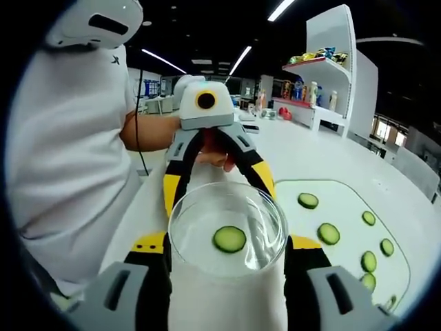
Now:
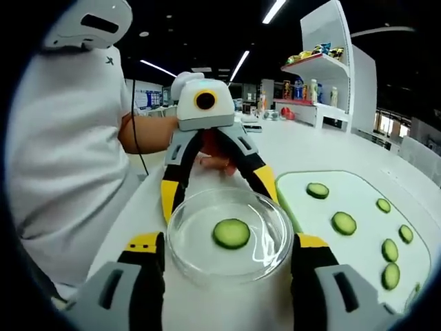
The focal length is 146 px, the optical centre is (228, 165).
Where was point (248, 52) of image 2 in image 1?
[250, 47]
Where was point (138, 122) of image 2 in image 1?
[140, 121]
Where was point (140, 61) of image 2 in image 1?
[142, 50]
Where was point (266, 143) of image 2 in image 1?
[263, 142]
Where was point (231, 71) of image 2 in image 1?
[232, 65]
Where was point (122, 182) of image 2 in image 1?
[125, 183]
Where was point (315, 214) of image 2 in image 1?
[303, 223]
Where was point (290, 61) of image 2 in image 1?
[292, 61]
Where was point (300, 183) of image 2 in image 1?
[293, 192]
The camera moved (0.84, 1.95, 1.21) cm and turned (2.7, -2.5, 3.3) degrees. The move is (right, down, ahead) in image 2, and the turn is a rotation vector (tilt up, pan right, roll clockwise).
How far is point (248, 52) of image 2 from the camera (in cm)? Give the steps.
In image 1: (250, 47)
Lens distortion: too large to triangulate
Depth by eye ≈ 345.9 cm
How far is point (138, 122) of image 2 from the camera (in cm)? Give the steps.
In image 1: (140, 121)
Lens distortion: too large to triangulate
Depth by eye ≈ 28.8 cm
